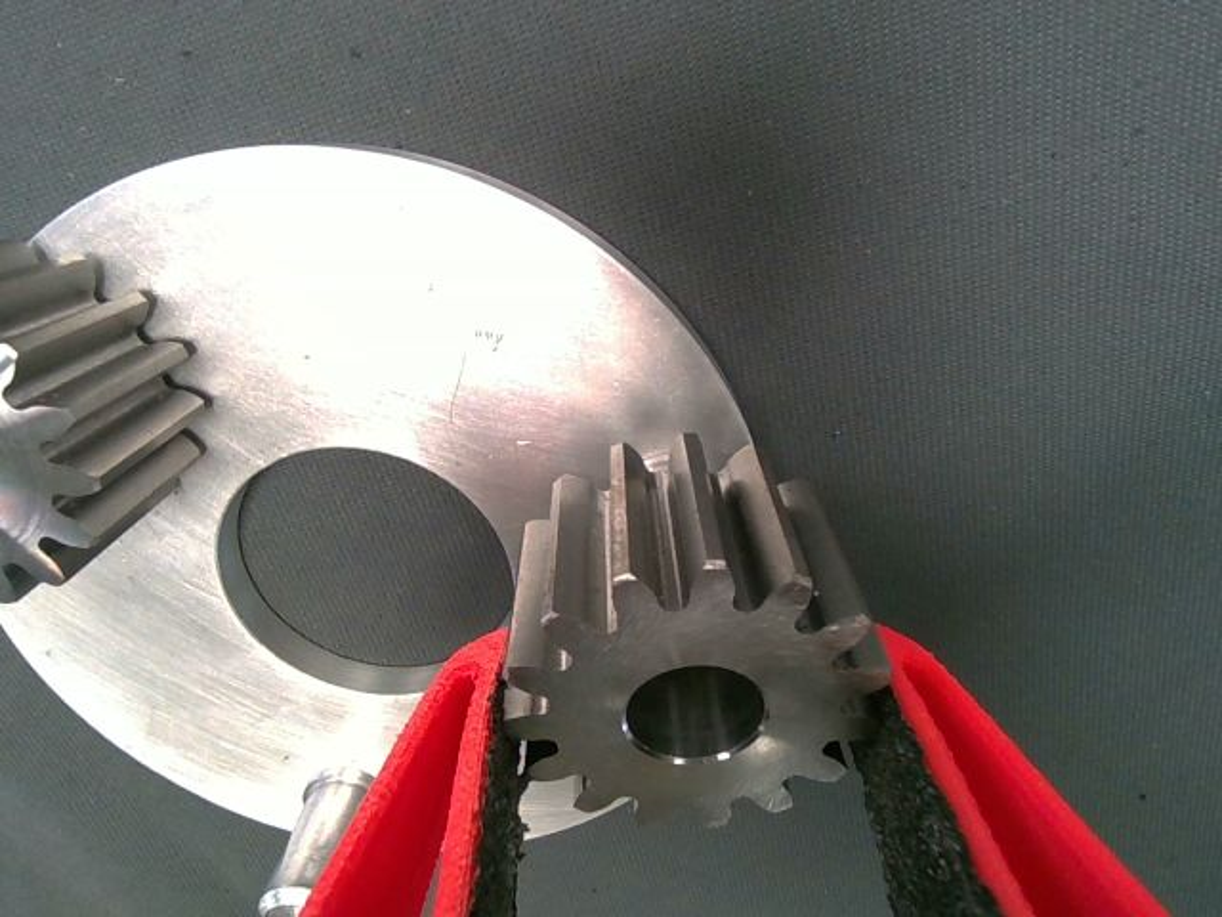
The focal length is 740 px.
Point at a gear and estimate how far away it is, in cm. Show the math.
Pixel: (697, 658)
Opposite edges: (514, 606), (883, 657)
Size in pixels = √((883 - 514)² + (657 - 606)²) = 373 px
Physical size ≈ 4.0 cm
Depth = focal length · physical size / size in pixels = 740 · 4.0 / 373 = 7.9 cm
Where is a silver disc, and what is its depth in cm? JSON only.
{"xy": [379, 300], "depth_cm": 10.5}
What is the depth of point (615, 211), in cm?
10.5
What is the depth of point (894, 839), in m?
0.077
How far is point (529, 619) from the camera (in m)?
0.079
